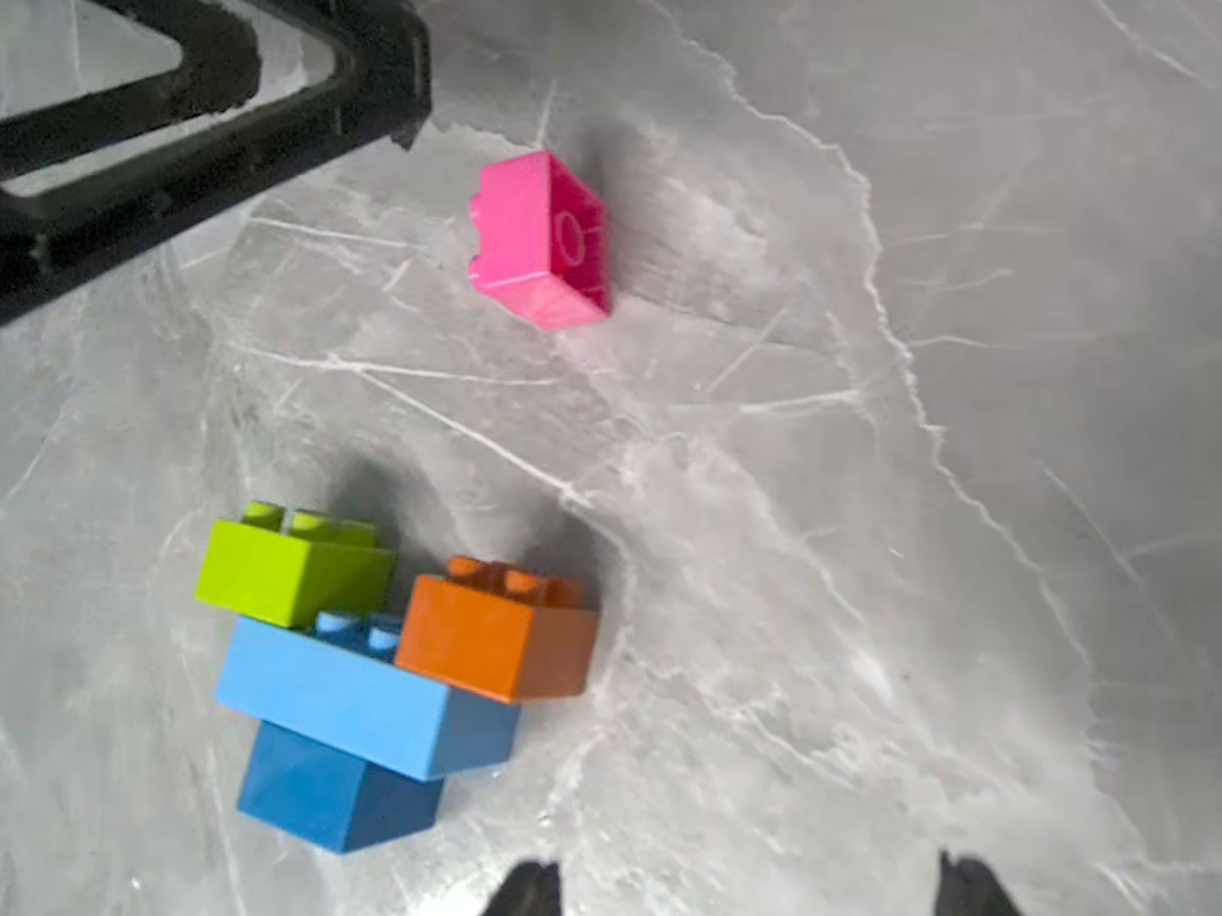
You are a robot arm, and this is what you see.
Q1. how far away is the pink brick at (540,217) from the camera in this shot
Measure in m. Digits only.
A1. 0.214

Q2. How far away from the viewer does the orange brick at (496,630) sit? Measure in m. Digits only.
A2. 0.193

Q3. What's the physical length of the orange brick at (496,630)? Measure in m. Digits only.
A3. 0.043

